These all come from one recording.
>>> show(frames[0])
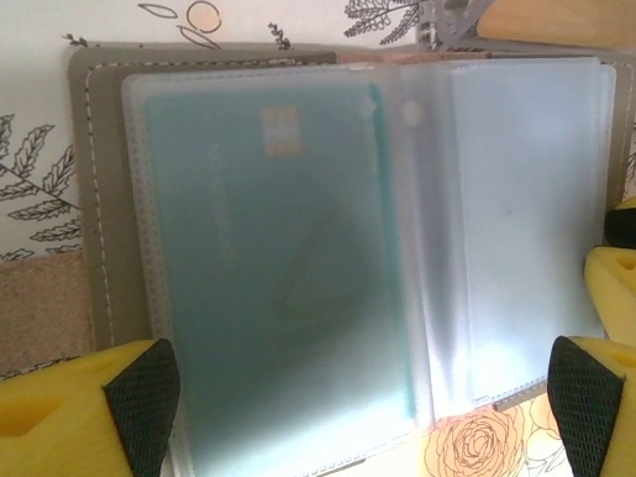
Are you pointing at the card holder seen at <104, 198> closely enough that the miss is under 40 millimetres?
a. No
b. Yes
a

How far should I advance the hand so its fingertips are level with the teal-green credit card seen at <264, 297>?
16 millimetres

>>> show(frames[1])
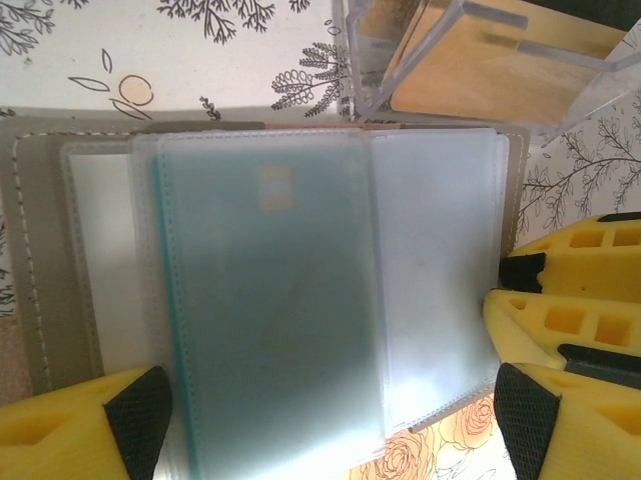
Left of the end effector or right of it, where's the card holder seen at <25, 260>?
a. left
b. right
a

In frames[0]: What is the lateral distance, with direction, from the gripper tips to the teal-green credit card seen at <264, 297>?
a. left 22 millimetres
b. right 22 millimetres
a

